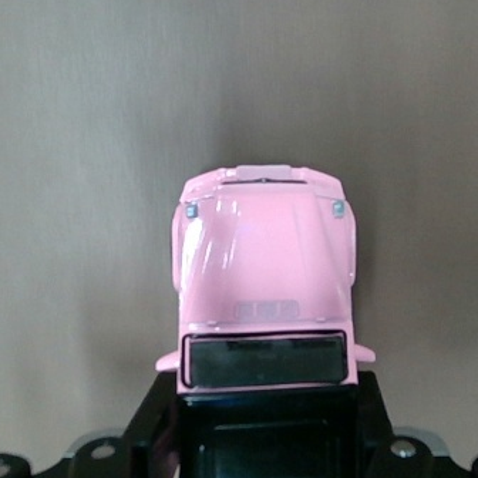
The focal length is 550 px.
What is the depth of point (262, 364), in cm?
13.5
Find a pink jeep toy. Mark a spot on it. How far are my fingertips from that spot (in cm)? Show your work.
Where the fingertips would meet: at (265, 399), depth: about 16.4 cm
Pink jeep toy: at (262, 234), depth: about 14.4 cm
Ahead = object depth - fingertip depth = 14.4 - 16.4 = -2.0 cm
Right of the fingertips: about 0.0 cm
Down from the fingertips: about -5.1 cm
Total distance = sqrt(ahead^2 + right^2 + down^2) = sqrt((-2.0)^2 + 0.0^2 + (-5.1)^2) = 5.5 cm
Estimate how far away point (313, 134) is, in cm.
17.4
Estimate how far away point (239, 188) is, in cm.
14.7
